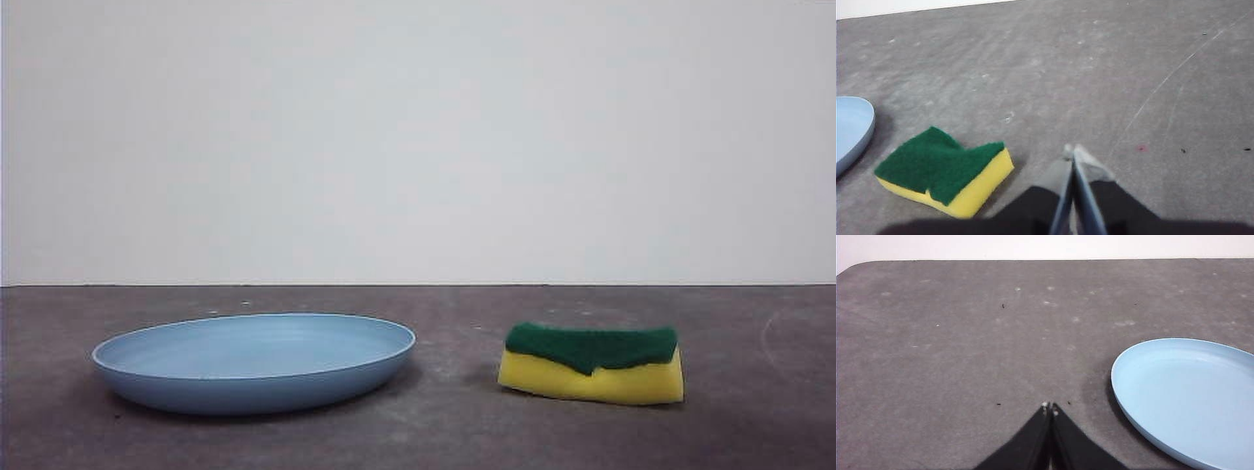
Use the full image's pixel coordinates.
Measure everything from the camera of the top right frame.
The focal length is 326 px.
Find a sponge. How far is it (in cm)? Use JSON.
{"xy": [944, 170], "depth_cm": 27.6}
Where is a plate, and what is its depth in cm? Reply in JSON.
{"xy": [852, 129], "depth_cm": 40.4}
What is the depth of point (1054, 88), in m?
0.43
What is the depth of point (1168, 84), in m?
0.39
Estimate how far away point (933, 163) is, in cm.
28.5
